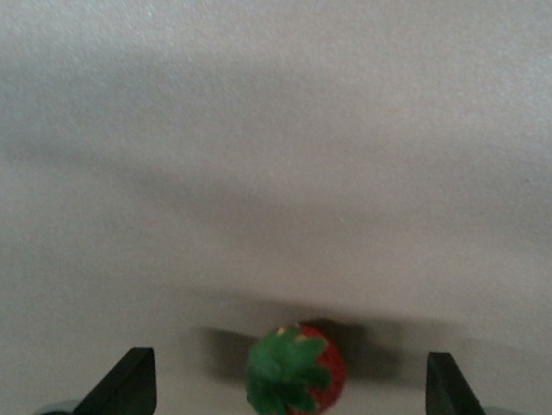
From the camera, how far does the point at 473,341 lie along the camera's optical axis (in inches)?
5.95

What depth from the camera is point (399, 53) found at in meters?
0.134

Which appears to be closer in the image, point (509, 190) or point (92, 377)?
point (509, 190)

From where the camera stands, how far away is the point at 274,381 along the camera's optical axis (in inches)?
5.50

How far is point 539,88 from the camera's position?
5.08 inches

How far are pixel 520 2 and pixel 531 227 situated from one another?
6.7 centimetres

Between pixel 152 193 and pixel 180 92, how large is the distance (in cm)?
3.5

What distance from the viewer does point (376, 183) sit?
144 mm

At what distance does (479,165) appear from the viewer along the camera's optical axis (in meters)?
0.137

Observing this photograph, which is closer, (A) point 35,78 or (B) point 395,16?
(B) point 395,16

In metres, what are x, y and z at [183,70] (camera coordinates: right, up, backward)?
(-0.029, 0.043, -0.147)

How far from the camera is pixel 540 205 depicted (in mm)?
137

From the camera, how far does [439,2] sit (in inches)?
5.06

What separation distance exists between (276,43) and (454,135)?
6.1 cm

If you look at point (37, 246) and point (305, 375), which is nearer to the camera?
point (305, 375)

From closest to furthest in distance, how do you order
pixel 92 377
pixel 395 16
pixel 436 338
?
pixel 395 16 → pixel 436 338 → pixel 92 377

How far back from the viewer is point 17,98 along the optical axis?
15.9cm

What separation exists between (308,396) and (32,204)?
0.114m

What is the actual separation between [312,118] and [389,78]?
0.086 ft

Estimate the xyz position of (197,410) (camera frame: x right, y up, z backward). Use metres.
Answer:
(-0.029, -0.076, -0.177)

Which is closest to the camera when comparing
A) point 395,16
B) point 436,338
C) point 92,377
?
point 395,16

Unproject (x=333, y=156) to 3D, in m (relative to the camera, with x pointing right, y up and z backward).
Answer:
(0.018, 0.016, -0.145)
